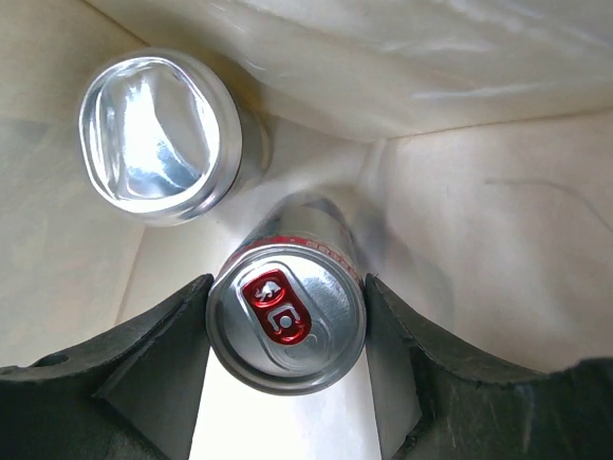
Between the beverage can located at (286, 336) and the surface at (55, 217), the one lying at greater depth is the surface at (55, 217).
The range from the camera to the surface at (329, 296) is 12.8 cm.
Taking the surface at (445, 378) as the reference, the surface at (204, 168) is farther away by 7.0 cm.
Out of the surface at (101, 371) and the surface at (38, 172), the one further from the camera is the surface at (38, 172).
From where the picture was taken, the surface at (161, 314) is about 10.3 cm away.
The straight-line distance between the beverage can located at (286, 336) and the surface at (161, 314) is 4.2 cm.
